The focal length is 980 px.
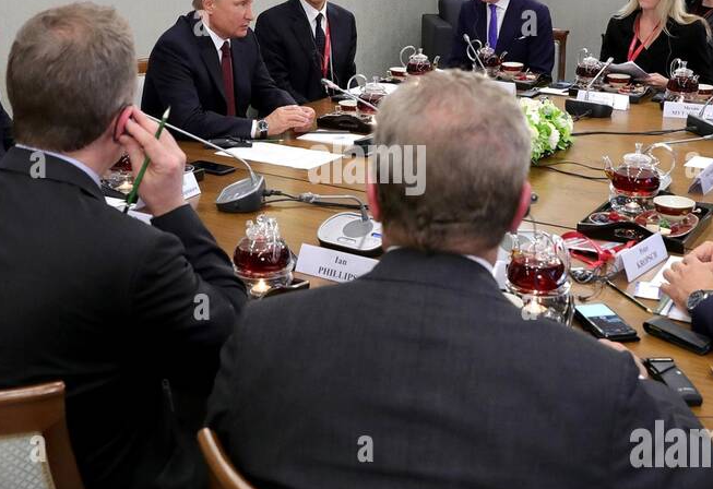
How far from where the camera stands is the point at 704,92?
13.4ft

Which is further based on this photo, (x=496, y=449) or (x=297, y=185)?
(x=297, y=185)

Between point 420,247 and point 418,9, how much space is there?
673 centimetres

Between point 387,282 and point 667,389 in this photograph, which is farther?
point 667,389

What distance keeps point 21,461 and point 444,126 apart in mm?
658

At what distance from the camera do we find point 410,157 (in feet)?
3.82

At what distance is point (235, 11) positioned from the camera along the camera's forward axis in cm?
360

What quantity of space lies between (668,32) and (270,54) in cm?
191

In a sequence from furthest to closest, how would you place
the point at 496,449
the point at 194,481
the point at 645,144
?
the point at 645,144 → the point at 194,481 → the point at 496,449

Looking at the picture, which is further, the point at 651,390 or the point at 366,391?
the point at 651,390

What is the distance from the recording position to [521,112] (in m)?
1.24

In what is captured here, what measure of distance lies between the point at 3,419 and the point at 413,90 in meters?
0.64

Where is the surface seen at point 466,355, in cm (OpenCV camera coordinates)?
(11, 11, 102)

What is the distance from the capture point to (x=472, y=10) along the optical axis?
498 cm

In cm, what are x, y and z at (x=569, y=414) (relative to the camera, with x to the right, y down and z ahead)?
(22, 18, 102)

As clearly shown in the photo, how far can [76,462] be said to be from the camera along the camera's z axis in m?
1.38

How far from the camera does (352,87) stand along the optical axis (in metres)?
4.09

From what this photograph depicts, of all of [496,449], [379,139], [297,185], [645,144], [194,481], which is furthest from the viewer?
[645,144]

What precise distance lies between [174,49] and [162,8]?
155 centimetres

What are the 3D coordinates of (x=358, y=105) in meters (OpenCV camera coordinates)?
(0.01, -0.52, 3.64)

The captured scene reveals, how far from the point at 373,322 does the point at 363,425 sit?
0.11m

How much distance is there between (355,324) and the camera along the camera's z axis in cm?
105

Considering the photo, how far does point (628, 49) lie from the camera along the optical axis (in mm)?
4828
